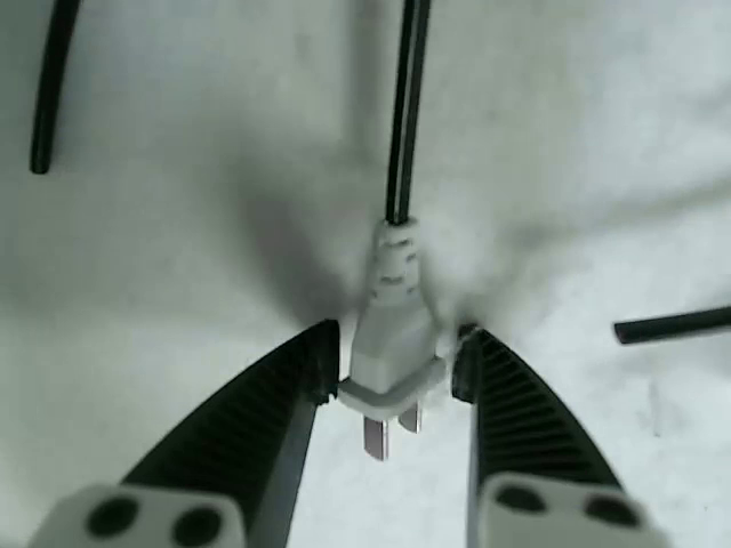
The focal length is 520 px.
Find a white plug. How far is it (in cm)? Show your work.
Pixel: (396, 368)
Edges: (356, 329), (434, 349)
Apparent span = √((434 - 356)² + (349 - 329)²) = 81 px
Actual span ≈ 1.9 cm
Distance from the camera = focal length × actual span / apparent span = 520 × 1.9 / 81 = 12.2 cm
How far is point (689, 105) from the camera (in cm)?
10.2
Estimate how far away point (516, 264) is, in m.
0.117
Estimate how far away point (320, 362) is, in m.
0.114
